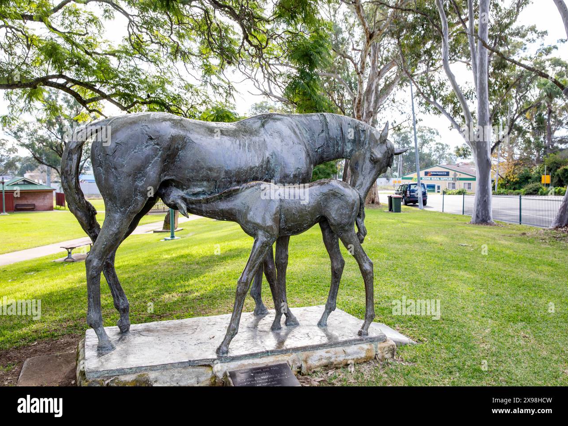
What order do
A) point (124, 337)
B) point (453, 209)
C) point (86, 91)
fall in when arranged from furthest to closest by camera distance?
point (453, 209) → point (86, 91) → point (124, 337)

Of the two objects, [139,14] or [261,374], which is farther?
[139,14]

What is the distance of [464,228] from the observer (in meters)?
15.4

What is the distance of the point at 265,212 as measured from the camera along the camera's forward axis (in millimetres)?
3864

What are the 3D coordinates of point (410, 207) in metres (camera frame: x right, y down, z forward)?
(9.69, -0.43, 29.37)

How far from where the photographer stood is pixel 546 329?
5.31 meters

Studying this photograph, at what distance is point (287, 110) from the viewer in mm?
22922

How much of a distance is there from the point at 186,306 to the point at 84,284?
316 cm

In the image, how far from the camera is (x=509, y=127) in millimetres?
21511

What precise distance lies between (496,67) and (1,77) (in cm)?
1954

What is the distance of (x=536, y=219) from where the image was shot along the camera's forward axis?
17809mm

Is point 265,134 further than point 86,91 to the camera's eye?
No

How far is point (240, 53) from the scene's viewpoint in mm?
8947

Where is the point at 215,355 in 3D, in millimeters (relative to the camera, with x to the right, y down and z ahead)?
(-671, 1405, 3774)

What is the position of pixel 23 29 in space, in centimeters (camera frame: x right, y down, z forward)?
(-600, -423, 885)

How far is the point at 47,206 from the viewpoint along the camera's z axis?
3566 centimetres

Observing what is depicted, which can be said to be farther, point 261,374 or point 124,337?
point 124,337

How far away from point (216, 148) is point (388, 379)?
2968 mm

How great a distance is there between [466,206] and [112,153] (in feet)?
95.1

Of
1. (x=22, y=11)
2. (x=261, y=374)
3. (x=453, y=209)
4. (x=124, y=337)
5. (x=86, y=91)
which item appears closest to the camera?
(x=261, y=374)

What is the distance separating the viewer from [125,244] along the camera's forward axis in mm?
15870

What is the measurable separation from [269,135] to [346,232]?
1352 mm

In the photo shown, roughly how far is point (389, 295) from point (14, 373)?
18.6ft
